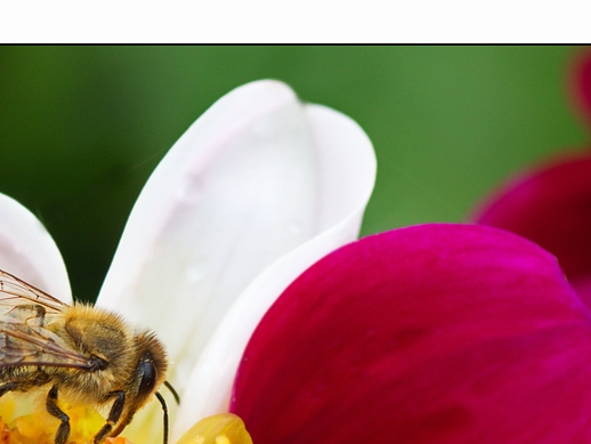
**Question:** What's the length of the vector from the pink petal at (435,420) to the white petal at (233,222)? Roughly is fine.
**Answer:** Somewhere around 14 mm.

